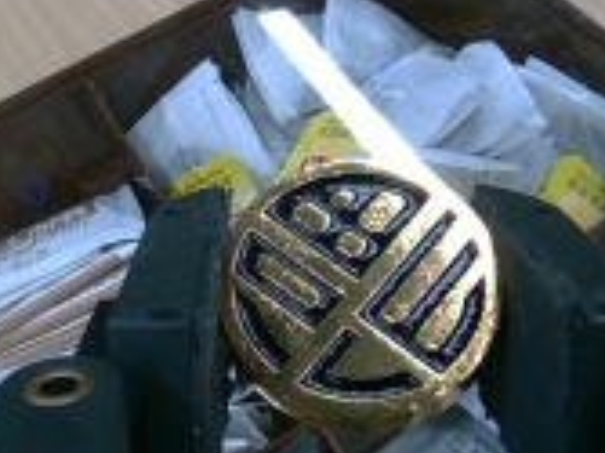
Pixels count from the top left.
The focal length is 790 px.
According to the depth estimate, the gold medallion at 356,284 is 8.8 cm from the camera.
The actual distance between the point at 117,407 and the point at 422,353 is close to 3.4 cm.
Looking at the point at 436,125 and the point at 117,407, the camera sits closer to the point at 117,407.
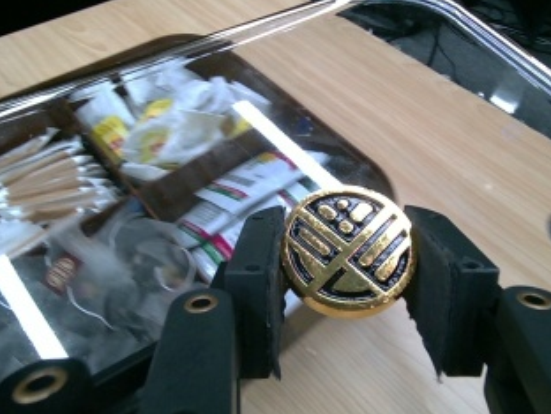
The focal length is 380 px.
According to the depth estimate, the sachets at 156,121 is 28.1 cm from the camera.
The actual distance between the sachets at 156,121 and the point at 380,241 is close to 23.0 cm.
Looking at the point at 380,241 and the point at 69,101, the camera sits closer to the point at 380,241.
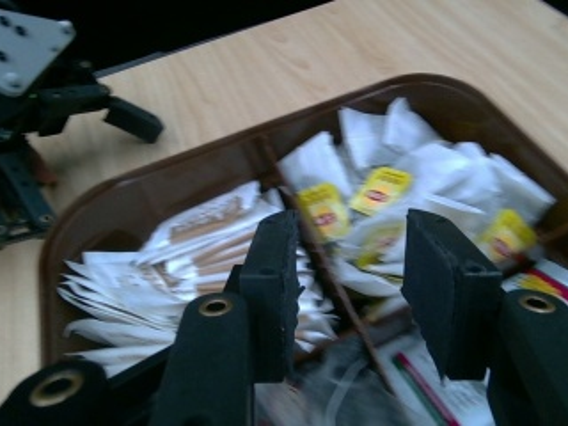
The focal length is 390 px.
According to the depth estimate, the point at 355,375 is 15.2 cm from the camera.
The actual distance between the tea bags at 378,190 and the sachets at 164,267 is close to 12.3 cm.
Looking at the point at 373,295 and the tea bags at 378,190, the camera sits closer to the point at 373,295.
